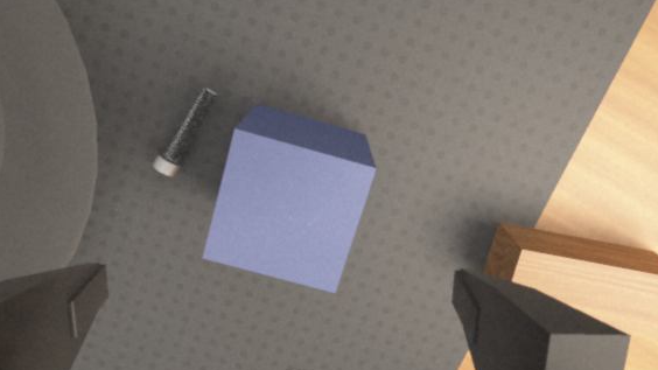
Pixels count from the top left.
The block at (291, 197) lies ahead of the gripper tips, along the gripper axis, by 6.3 cm.
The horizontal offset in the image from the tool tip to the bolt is 5.7 cm left.
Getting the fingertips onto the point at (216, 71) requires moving 4.1 cm left, 4.7 cm up and 12.0 cm forward.
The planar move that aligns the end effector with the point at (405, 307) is 5.8 cm right and 8.4 cm down.
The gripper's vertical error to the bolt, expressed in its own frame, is 1.5 cm up.
